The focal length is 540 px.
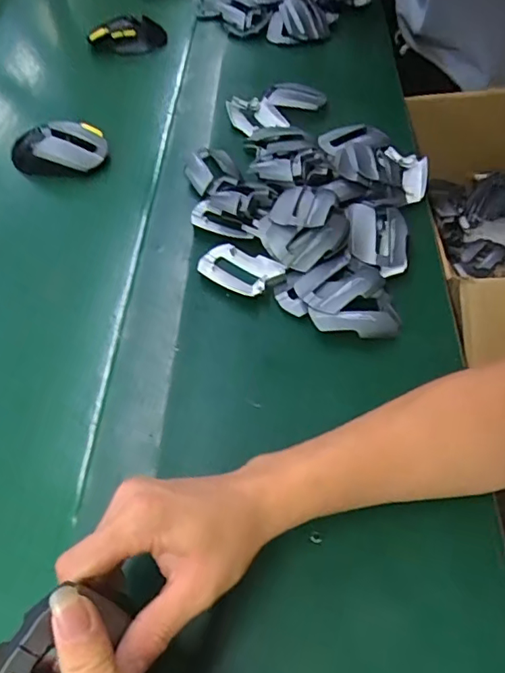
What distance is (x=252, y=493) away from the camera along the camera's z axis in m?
0.314

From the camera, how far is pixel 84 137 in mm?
623

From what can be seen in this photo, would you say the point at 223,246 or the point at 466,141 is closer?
the point at 223,246

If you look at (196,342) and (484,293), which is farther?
(484,293)

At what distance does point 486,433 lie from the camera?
0.354 meters

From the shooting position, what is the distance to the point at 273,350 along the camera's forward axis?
18.25 inches

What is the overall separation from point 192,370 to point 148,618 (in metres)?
0.216

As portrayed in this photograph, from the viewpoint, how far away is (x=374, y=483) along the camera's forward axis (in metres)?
0.347

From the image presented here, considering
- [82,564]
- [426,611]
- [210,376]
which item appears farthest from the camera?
[210,376]

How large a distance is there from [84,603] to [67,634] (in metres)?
0.013

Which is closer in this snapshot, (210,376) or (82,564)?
(82,564)

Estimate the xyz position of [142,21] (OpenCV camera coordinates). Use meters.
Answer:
(-0.159, -0.457, 0.779)

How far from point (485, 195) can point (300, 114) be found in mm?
349

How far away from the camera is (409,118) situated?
81.9 centimetres

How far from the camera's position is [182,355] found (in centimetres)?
46.3

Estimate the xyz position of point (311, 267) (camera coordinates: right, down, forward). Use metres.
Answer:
(0.055, -0.065, 0.505)

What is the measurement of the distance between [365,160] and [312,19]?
0.369 meters

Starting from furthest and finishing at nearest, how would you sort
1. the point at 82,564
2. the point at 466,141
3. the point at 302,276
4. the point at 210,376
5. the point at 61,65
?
the point at 61,65, the point at 466,141, the point at 302,276, the point at 210,376, the point at 82,564

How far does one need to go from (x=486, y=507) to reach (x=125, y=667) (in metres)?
0.269

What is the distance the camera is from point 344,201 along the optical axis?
549 mm

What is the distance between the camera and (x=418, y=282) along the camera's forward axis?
0.515 meters

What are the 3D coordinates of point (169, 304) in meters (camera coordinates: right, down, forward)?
(-0.078, -0.030, 0.507)

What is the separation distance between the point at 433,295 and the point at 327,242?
0.113 meters
